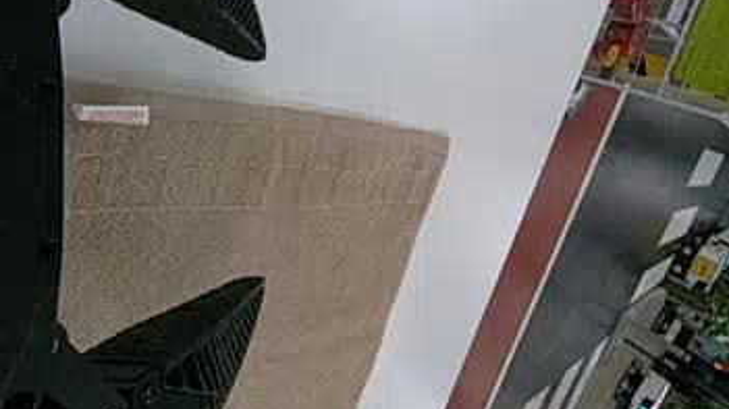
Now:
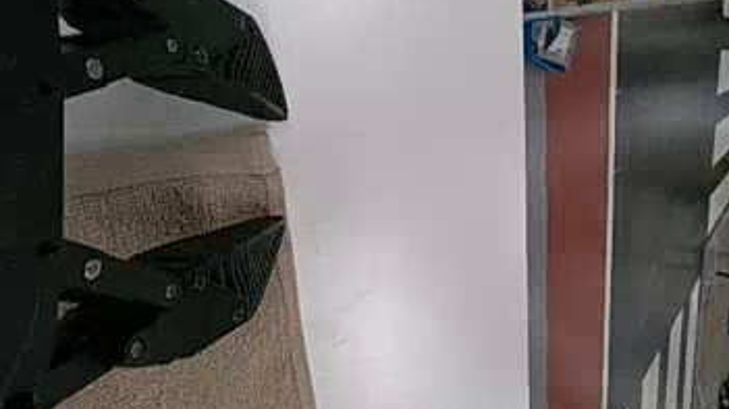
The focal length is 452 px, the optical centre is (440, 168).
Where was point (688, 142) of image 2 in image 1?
[646, 217]
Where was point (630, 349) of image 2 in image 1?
[526, 374]
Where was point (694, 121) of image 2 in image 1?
[659, 201]
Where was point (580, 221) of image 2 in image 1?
[529, 247]
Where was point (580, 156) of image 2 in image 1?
[551, 193]
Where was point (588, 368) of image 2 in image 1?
[486, 374]
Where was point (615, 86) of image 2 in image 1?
[603, 145]
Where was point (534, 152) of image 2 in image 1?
hidden
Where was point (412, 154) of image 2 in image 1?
[487, 165]
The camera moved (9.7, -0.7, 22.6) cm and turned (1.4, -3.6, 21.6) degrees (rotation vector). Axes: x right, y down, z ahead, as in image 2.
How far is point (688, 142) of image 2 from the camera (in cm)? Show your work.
Same point in image 1: (646, 217)
Lens distortion: small
With the camera's turn undone = (646, 217) rotated by (-1.4, 3.6, -21.6) degrees = (687, 142)
Shift in x = 687 - 688 = -1 px, too small to triangulate
Depth by eye ~ 455.3 cm
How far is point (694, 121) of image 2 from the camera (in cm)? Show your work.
Same point in image 1: (659, 201)
Lens distortion: small
With the camera's turn undone = (659, 201) rotated by (-1.4, 3.6, -21.6) degrees = (693, 122)
Shift in x = 693 - 694 = -1 px, too small to triangulate
Depth by eye ~ 469.2 cm
